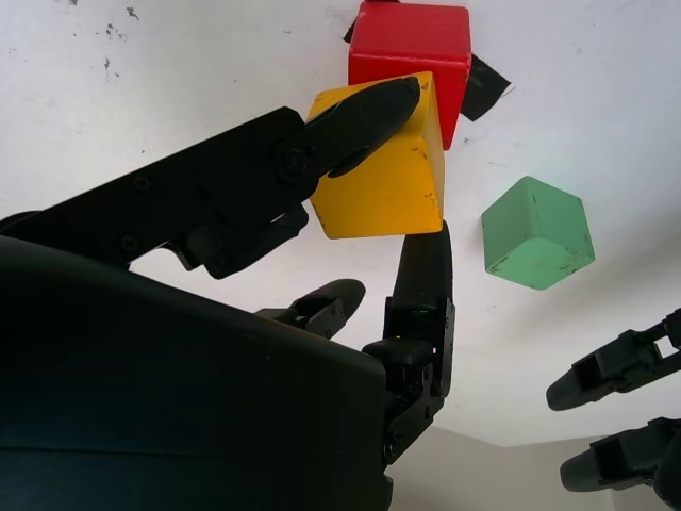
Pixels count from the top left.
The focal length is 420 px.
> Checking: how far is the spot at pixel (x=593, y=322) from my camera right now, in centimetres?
That's 40.5 centimeters.
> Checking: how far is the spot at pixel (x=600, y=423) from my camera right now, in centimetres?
That's 66.8 centimeters.
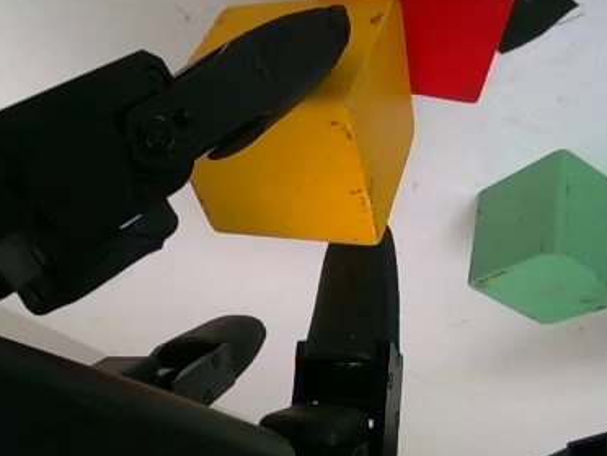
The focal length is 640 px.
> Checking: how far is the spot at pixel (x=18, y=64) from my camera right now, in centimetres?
That's 29.9 centimeters.
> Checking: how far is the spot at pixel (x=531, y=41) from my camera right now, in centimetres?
That's 23.0 centimeters.
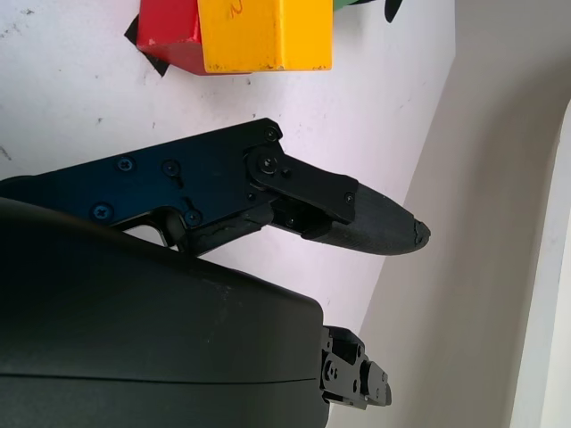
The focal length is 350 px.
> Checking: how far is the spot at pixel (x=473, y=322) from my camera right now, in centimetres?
That's 81.1 centimeters.
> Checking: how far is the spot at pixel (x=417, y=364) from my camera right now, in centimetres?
That's 78.9 centimeters.
